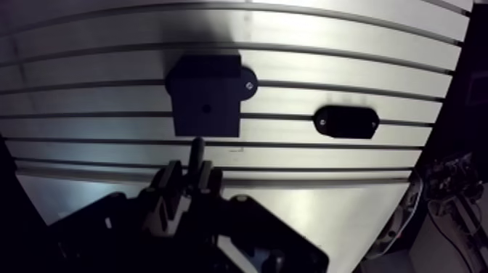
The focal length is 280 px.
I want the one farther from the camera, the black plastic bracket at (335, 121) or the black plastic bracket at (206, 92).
Probably the black plastic bracket at (335, 121).
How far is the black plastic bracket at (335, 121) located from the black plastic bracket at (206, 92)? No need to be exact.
Straight line: 19 centimeters.
